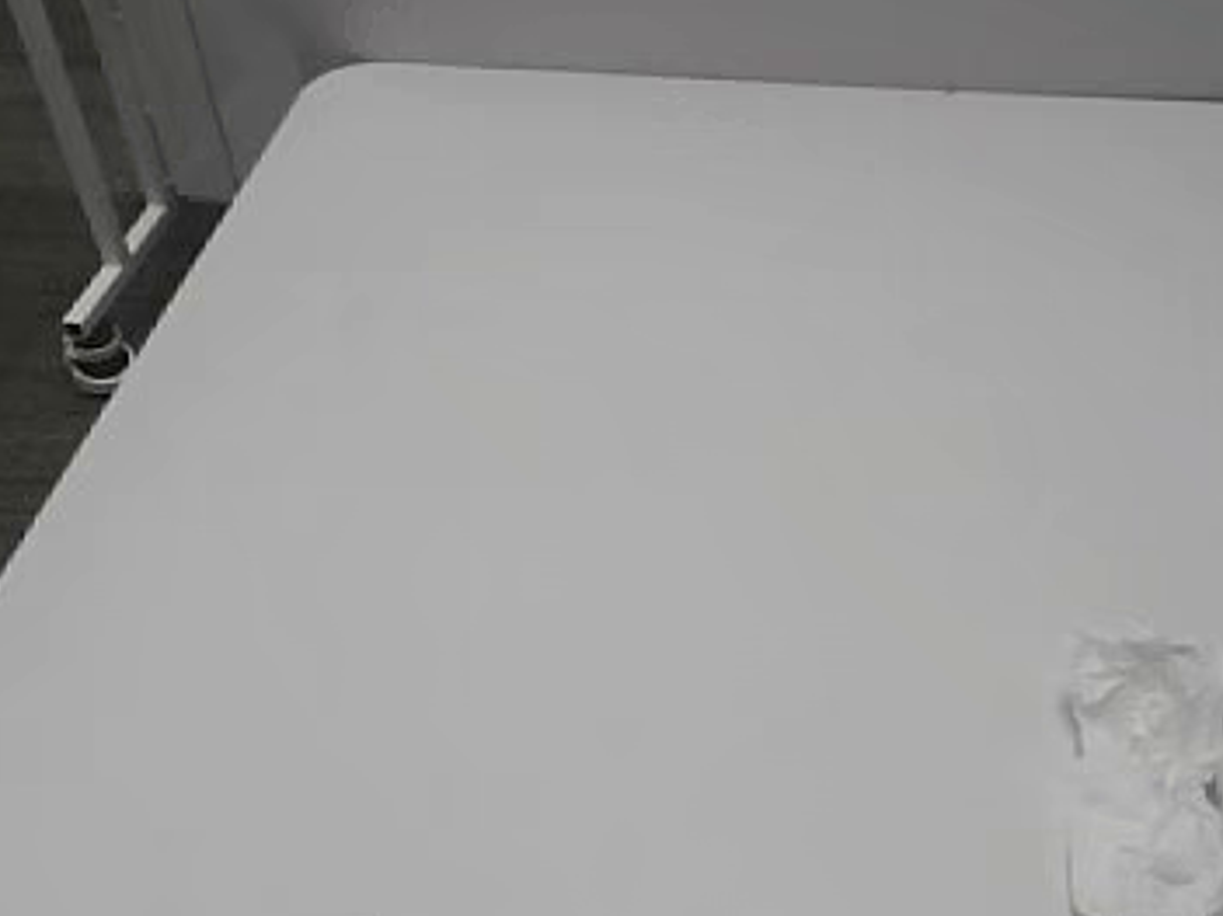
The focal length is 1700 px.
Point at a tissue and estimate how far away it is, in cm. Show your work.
Position in the image: (1148, 698)
Opposite edges: (1067, 812), (1217, 810)
Size in the image = sqrt((1217 - 1067)^2 + (812 - 810)^2) = 150 px
Real size: about 3.7 cm
Distance from the camera = focal length * real size / size in the image = 1700 * 3.7 / 150 = 41.9 cm
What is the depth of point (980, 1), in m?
0.681
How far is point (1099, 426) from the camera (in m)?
0.555
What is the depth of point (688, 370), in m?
0.577
